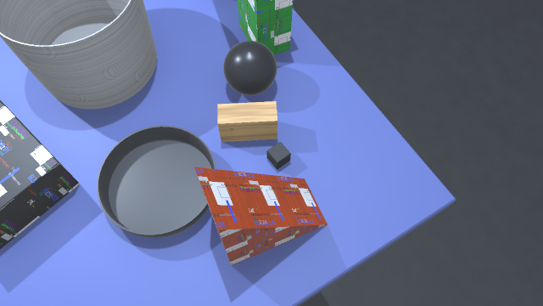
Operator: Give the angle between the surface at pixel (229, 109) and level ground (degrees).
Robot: 0 degrees.
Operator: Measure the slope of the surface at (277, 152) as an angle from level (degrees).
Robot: 1 degree.
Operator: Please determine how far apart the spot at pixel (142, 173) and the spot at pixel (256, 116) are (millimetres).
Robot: 149 mm.
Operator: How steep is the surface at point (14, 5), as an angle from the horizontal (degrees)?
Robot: 88 degrees.
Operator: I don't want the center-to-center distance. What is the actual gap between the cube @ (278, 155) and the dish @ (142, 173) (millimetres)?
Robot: 61 mm.
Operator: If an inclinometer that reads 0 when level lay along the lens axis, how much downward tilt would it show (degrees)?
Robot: 63 degrees.
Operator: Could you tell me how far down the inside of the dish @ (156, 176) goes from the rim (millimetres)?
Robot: 24 mm.
